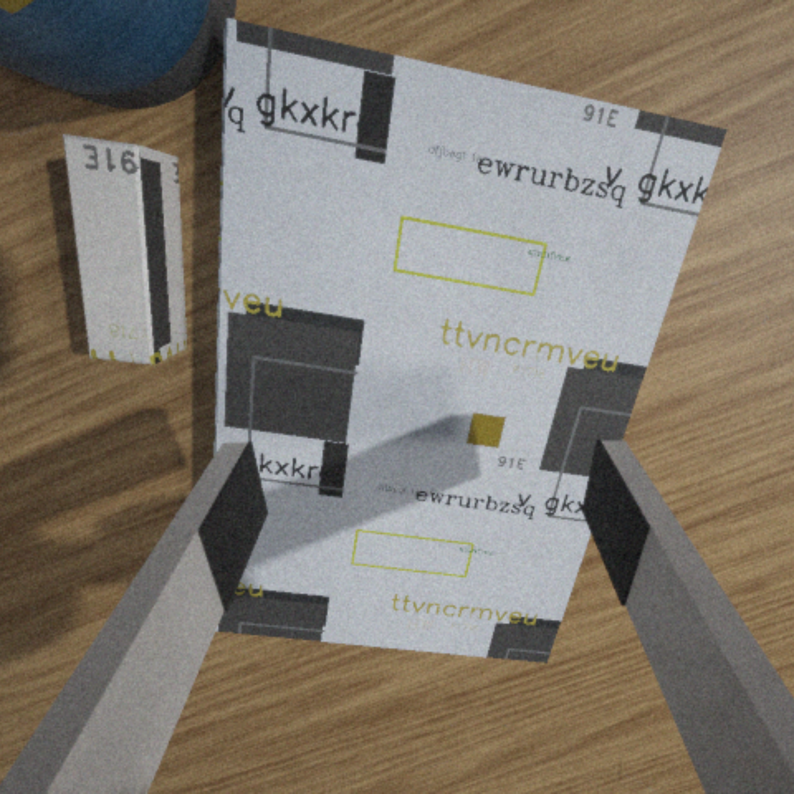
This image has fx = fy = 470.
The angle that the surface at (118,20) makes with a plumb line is 0 deg.
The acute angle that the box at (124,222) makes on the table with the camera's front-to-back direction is 1 deg.
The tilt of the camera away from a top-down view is 20 deg.
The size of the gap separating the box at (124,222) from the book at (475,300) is 0.015 m.
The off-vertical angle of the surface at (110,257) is 90 deg.
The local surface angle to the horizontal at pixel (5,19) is 90 deg.
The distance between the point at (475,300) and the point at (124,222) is 0.094 m.
